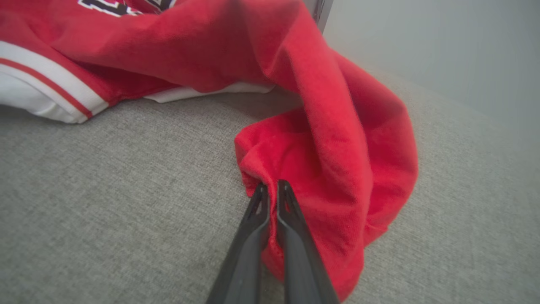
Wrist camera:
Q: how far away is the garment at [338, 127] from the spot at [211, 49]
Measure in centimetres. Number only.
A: 6.9
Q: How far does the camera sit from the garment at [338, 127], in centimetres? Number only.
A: 8.0
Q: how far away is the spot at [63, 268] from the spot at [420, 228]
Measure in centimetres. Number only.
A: 16.1
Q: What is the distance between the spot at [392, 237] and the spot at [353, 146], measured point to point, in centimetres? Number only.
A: 5.4
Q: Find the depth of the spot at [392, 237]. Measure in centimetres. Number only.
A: 10.0
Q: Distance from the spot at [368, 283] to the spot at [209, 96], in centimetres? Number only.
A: 13.7
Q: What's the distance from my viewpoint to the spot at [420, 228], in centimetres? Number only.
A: 10.5
